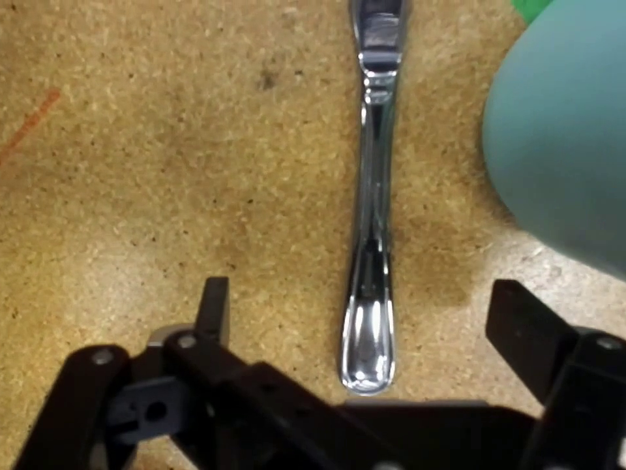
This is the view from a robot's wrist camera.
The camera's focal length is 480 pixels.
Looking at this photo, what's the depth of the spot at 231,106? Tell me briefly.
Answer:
16.3 cm, roughly.
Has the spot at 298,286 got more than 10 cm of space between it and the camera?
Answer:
yes
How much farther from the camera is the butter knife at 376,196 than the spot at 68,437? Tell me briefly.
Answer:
By about 8.5 cm.
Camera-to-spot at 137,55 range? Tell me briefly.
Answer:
Somewhere near 15.8 cm.
